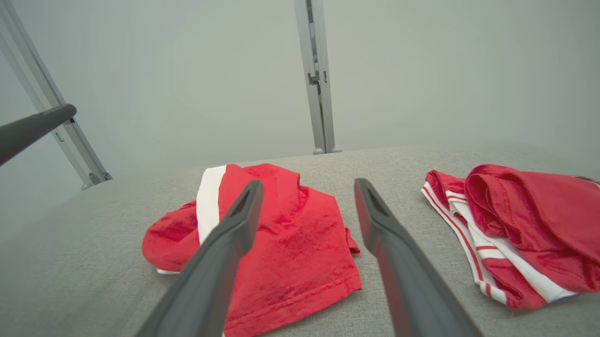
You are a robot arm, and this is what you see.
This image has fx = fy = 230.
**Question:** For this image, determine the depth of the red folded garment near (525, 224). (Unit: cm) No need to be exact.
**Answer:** That's 22 cm.

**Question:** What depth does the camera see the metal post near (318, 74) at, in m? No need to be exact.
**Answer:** Around 0.74 m.

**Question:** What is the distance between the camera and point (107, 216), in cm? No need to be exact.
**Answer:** The depth is 41 cm.

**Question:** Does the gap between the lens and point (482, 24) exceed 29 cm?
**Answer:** yes

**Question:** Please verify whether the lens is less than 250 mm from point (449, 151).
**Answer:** no

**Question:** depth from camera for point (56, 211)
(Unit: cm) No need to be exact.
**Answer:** Its depth is about 47 cm.

